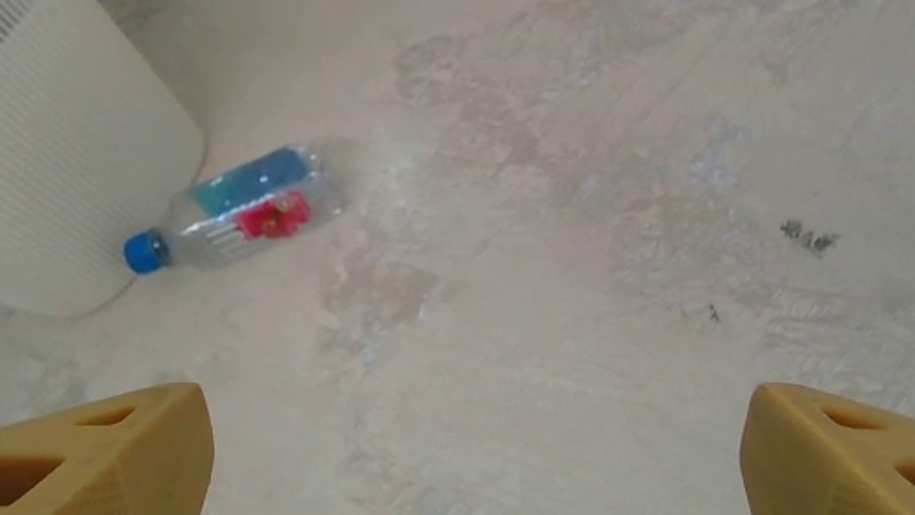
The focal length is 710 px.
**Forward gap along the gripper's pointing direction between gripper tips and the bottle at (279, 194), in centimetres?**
37.1

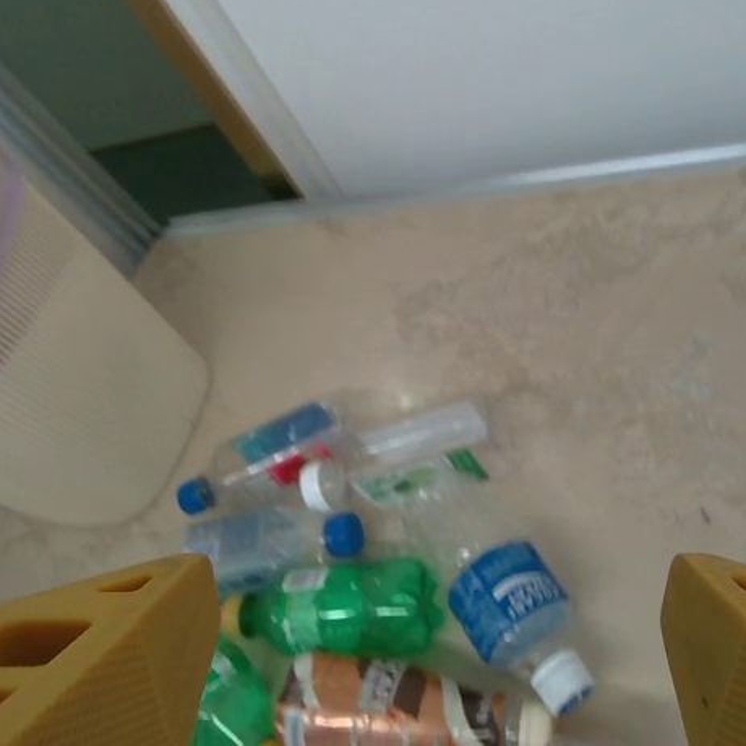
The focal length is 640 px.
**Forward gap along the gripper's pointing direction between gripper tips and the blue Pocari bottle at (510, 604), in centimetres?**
19.4

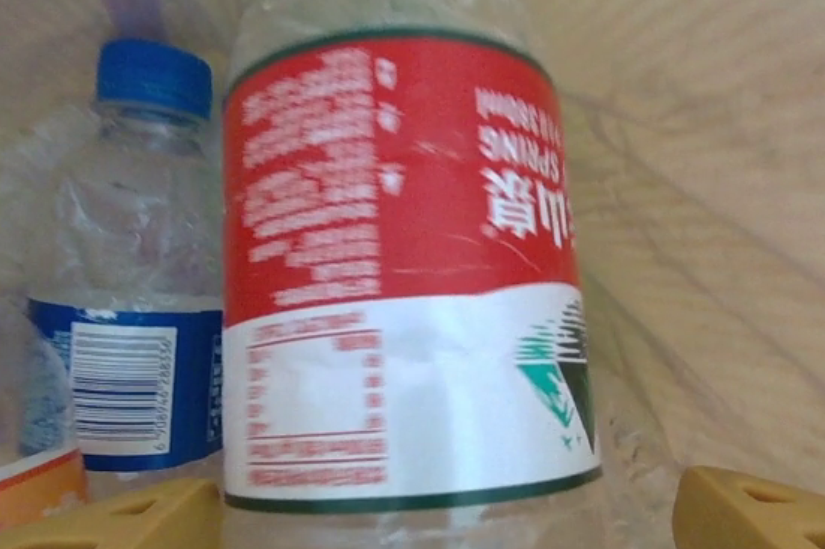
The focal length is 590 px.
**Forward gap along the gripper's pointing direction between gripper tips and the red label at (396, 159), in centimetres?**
1.5

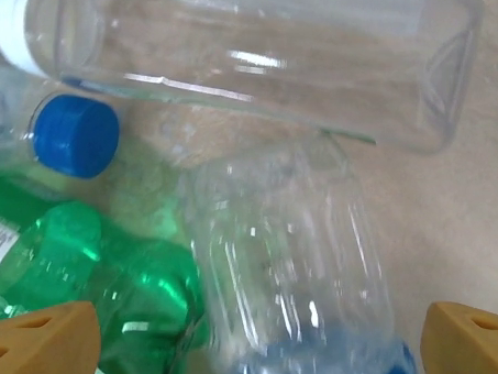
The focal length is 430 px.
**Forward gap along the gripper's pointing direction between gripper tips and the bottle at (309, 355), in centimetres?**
2.2

